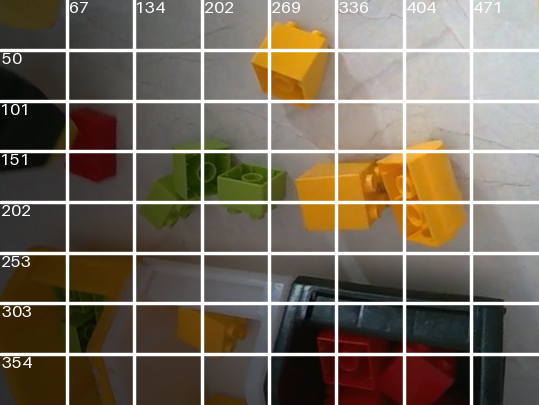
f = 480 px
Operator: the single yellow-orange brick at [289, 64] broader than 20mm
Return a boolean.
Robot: True
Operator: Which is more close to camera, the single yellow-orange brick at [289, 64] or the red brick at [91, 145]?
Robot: The single yellow-orange brick.
